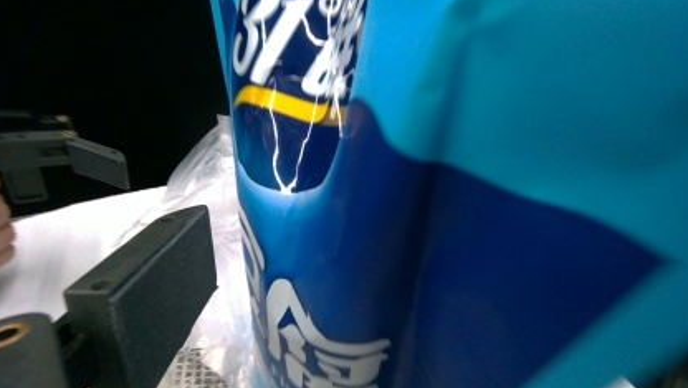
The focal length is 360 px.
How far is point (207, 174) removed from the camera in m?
0.23

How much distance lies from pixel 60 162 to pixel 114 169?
1.42 inches

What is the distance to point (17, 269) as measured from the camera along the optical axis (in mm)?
278

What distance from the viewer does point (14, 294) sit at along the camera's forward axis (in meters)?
0.26

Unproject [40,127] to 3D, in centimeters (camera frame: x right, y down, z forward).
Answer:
(-19.6, -4.3, 23.0)

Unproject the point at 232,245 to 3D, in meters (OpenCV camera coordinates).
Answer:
(-0.088, 0.041, 0.283)

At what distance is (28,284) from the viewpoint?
26.8 cm

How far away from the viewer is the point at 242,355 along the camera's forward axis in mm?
224

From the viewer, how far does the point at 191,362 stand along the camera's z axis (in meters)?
0.22

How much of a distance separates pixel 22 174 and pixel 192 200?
0.12 meters

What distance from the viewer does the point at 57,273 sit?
0.905ft

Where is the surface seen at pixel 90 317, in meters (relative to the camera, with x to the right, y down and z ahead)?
(-0.040, 0.020, 0.057)

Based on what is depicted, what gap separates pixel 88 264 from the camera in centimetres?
28.3

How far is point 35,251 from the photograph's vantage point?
0.961 ft
